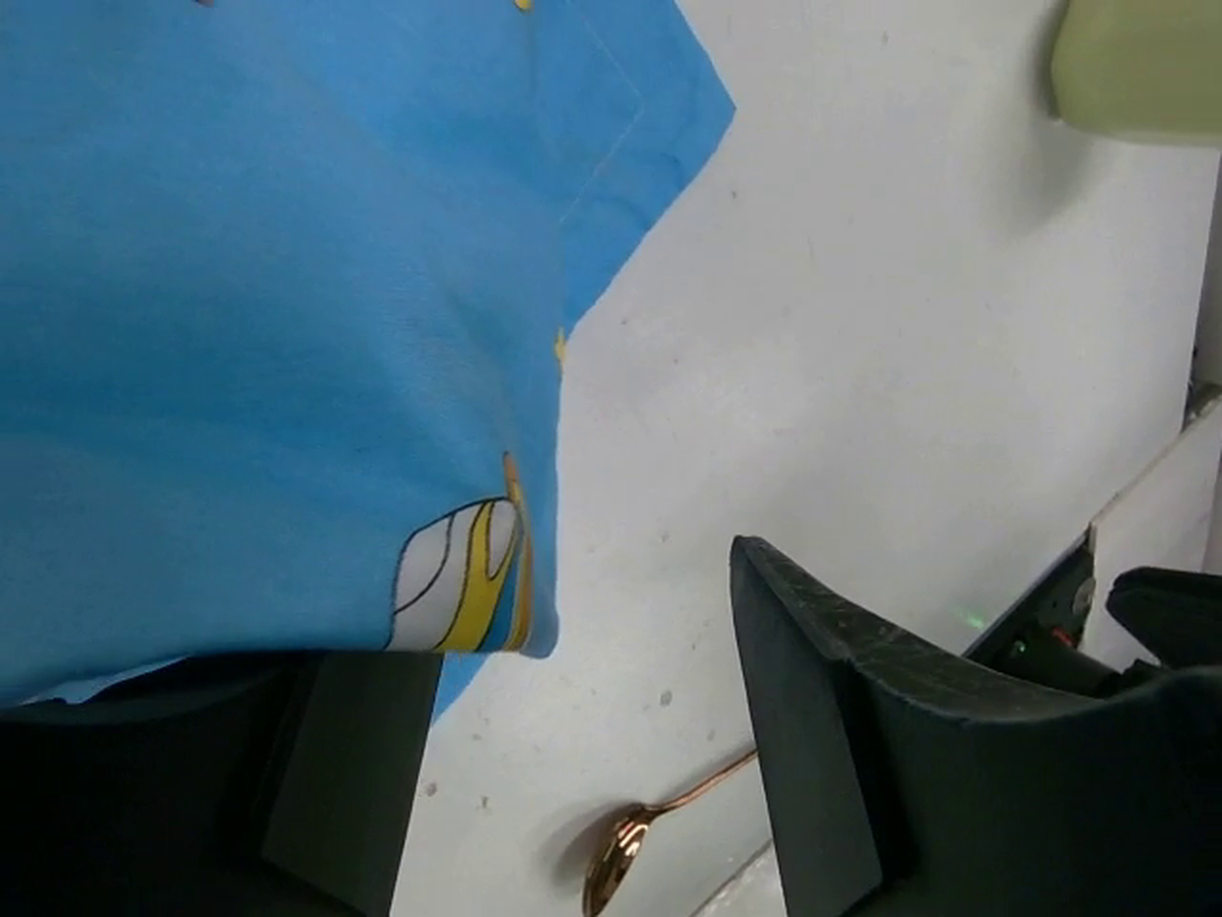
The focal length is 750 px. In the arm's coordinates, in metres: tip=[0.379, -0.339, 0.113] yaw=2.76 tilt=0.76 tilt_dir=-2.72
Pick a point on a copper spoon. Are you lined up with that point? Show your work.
Copper spoon: at (613, 860)
Where the gripper would land if lowered straight down: (429, 435)
Error right in the image ≈ 0.062 m
Error up in the image ≈ -0.207 m
Image right, in the arm's axes = (cos(yaw), sin(yaw)) = (cos(2.76), sin(2.76)) = (-0.928, 0.372)
Image up, in the arm's axes = (-sin(yaw), cos(yaw)) = (-0.372, -0.928)
Move = error right * image right + error up * image up = 0.062 * (-0.928, 0.372) + (-0.207) * (-0.372, -0.928) = (0.019, 0.215) m
Goal = tip + move = (0.379, -0.339) + (0.019, 0.215) = (0.398, -0.124) m
Distance to move = sqrt(0.019^2 + 0.215^2) = 0.216 m
Lined up (within 0.02 m)? 0.216 >= 0.02, so no
